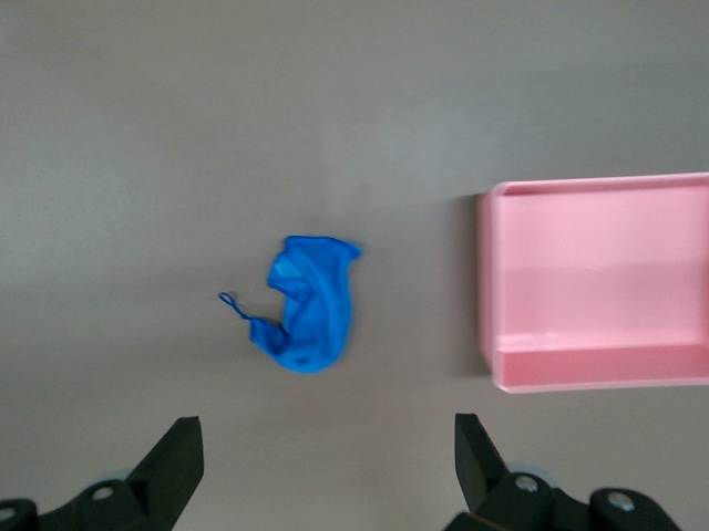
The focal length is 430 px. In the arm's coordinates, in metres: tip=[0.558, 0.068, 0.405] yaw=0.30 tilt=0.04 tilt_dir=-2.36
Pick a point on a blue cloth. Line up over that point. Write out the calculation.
Blue cloth: at (308, 271)
Where the gripper would land: (358, 269)
Offset right in the image ~ -0.065 m
Offset up in the image ~ 0.001 m
Image right, in the arm's axes = (cos(yaw), sin(yaw)) = (cos(0.30), sin(0.30)) = (0.955, 0.296)
Image up, in the arm's axes = (-sin(yaw), cos(yaw)) = (-0.296, 0.955)
Move = offset right * image right + offset up * image up = -0.065 * (0.955, 0.296) + 0.001 * (-0.296, 0.955) = (-0.062, -0.018) m
New position = tip + move = (0.558, 0.068) + (-0.062, -0.018) = (0.496, 0.050) m
Distance to move = sqrt((-0.062)**2 + (-0.018)**2) = 0.065 m
Lined up before moving (within 0.02 m)? 0.065 >= 0.02, so no
